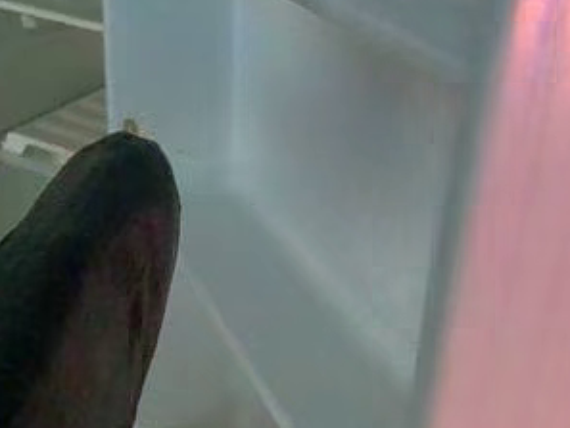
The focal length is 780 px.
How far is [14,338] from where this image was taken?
0.07m

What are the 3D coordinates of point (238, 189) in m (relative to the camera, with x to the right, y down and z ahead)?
(-0.030, -0.017, 0.518)

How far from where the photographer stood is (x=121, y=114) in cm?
48.0

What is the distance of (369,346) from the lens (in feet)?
1.31

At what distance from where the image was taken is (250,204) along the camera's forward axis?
510mm

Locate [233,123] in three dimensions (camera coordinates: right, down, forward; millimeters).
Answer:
(-33, -59, 504)

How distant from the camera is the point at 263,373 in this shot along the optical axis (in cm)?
37.8

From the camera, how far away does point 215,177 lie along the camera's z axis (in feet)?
1.70

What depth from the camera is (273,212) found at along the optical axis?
0.49 meters

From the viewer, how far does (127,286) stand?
0.276 ft

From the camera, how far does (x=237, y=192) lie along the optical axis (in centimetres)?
51.8

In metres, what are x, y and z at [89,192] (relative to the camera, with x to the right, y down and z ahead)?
(-0.021, -0.002, 0.086)
